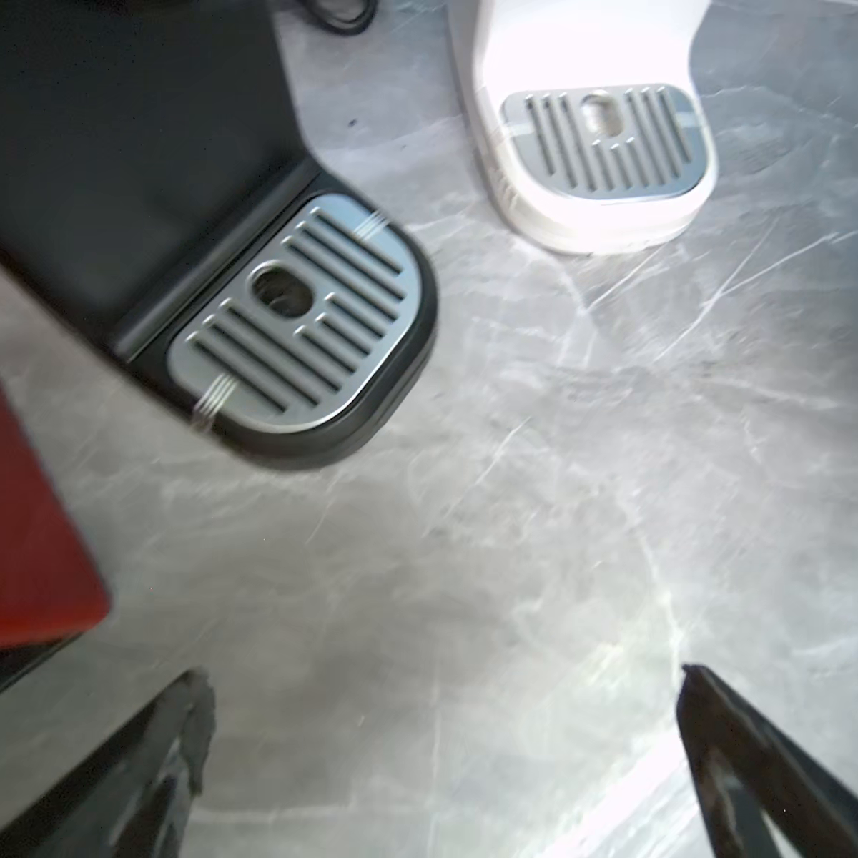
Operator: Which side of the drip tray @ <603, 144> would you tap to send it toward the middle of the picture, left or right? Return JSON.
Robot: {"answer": "right"}
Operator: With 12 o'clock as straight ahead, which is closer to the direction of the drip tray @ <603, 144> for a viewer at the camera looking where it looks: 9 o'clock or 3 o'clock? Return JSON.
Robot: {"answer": "3 o'clock"}
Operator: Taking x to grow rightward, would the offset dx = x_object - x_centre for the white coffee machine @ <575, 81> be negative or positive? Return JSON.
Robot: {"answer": "positive"}
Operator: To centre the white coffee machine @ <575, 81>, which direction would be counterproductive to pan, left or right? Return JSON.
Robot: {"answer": "left"}
